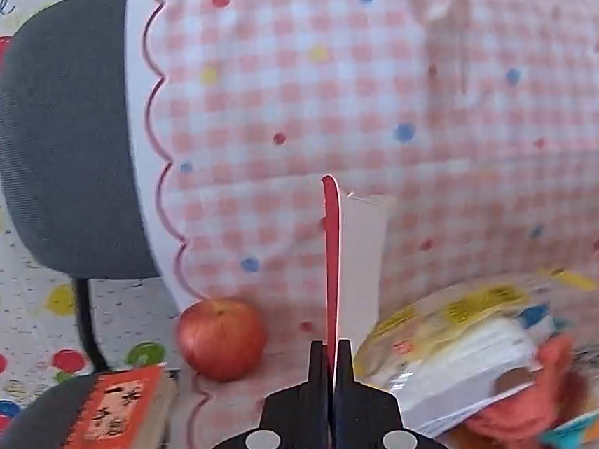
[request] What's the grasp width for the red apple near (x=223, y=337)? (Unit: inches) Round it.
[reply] 3 in
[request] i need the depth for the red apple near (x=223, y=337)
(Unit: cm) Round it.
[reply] 35 cm
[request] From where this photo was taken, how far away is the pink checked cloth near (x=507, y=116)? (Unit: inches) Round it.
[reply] 14 in
